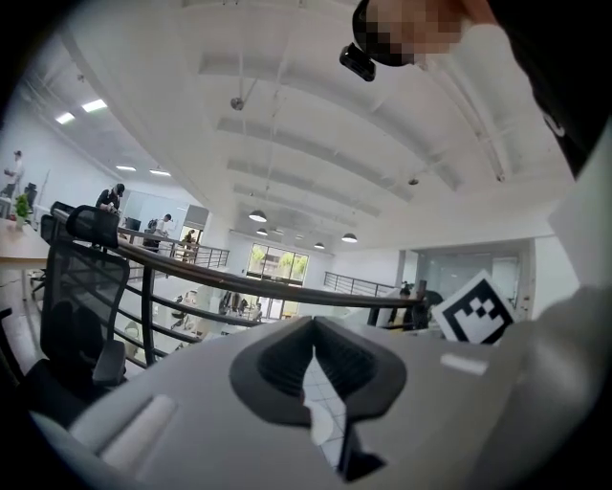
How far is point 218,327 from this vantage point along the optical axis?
13.119ft

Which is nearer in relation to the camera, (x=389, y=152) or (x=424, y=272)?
(x=389, y=152)

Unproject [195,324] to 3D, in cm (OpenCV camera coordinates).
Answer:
(-378.6, 269.4, 371.1)

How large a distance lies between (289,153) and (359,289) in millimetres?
5079

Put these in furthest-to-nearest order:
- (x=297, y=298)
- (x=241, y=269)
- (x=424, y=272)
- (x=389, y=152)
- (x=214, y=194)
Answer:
(x=241, y=269) > (x=424, y=272) > (x=214, y=194) > (x=389, y=152) > (x=297, y=298)

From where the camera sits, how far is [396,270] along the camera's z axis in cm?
418.7

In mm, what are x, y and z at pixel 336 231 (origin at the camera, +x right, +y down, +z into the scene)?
(1314, -646, 6790)

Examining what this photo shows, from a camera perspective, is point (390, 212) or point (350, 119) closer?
point (350, 119)

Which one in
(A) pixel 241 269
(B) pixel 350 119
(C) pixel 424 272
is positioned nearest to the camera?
(B) pixel 350 119

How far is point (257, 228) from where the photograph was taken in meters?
6.285

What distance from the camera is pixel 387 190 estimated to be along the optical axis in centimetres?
360.2

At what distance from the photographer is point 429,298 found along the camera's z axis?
853mm

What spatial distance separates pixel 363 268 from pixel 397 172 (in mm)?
3558

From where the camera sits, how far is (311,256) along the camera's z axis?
6748mm

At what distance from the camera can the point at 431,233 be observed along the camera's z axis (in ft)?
10.979

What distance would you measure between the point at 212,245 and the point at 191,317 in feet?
8.600

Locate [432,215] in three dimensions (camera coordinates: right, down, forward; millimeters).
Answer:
(3600, -838, 3379)

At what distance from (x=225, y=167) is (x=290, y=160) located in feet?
6.818

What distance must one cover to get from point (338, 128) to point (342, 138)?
0.842 ft

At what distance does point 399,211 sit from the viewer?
4466 mm

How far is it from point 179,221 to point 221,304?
12.433 ft

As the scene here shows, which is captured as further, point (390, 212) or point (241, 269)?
point (241, 269)

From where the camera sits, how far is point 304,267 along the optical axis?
6682 mm
